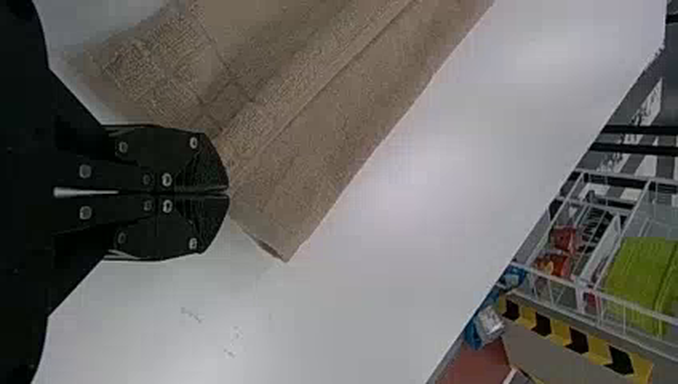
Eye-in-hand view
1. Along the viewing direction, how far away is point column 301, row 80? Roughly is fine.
Approx. 233 mm
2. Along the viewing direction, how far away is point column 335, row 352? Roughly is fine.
Approx. 338 mm
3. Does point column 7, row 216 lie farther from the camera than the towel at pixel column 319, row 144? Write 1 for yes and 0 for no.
0
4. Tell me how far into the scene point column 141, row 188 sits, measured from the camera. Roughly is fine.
Approx. 140 mm
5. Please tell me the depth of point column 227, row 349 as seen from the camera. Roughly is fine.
Approx. 268 mm
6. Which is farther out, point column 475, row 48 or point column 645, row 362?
Point column 645, row 362
